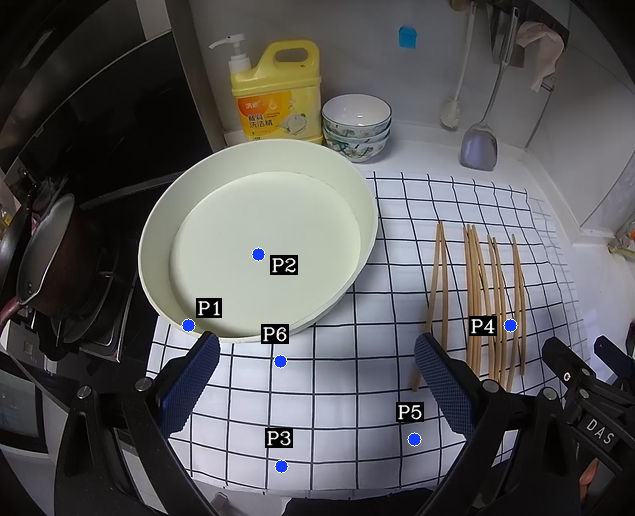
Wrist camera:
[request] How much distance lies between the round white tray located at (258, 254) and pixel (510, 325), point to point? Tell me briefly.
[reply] I get 14.0 in.
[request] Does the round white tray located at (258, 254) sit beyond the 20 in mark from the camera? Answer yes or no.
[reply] no
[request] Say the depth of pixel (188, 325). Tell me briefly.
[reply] Somewhere near 8.9 in.
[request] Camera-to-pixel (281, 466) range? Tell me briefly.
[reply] Roughly 7.5 in.
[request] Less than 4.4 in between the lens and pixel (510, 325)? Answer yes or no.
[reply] no
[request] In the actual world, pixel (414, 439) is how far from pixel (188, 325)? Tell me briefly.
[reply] approx 10.8 in
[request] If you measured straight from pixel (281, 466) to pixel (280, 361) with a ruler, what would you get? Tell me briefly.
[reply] Roughly 4.8 in in a straight line.
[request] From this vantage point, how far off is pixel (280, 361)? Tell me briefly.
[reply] Roughly 9.9 in.
